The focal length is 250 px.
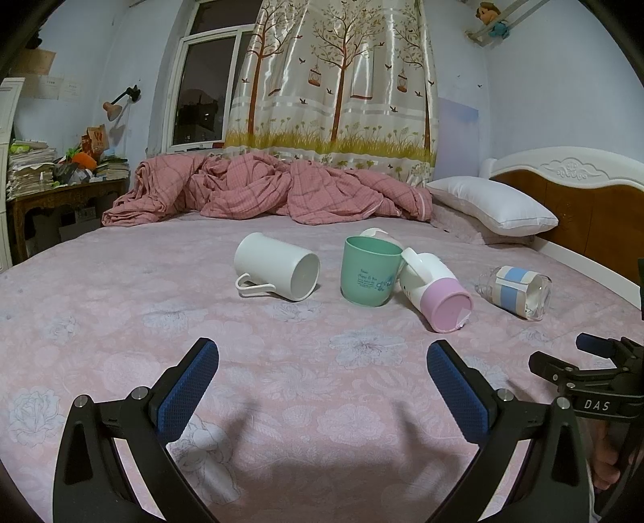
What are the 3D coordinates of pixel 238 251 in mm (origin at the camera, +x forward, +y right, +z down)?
(362, -124, -26)

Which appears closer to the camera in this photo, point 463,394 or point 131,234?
point 463,394

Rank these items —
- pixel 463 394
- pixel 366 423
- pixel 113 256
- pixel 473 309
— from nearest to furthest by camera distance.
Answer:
pixel 463 394
pixel 366 423
pixel 473 309
pixel 113 256

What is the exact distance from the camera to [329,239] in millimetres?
714

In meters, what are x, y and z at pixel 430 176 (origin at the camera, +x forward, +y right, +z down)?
(1.250, 0.631, -0.530)

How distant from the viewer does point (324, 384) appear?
193mm

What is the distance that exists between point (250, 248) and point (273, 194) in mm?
684

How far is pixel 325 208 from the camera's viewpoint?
1000mm

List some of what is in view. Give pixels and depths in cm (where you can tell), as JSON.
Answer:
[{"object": "blue band", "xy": [509, 296]}, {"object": "white pillow", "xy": [491, 205], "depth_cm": 74.4}, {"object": "white mug", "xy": [278, 272], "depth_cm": 32.7}, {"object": "white-and-pink mug", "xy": [437, 296], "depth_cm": 27.2}, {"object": "rumpled pink quilt", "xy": [266, 193], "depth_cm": 95.6}, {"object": "cluttered desk", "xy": [52, 185]}]

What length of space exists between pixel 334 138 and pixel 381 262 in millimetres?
1115

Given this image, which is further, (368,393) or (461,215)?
(461,215)

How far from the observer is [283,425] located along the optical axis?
0.145 meters

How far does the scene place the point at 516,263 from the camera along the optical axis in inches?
23.83

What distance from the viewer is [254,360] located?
214 mm

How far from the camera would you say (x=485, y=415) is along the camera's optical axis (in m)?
0.053

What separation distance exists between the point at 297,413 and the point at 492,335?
272mm

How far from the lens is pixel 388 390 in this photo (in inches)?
7.26

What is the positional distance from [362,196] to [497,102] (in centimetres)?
125.9
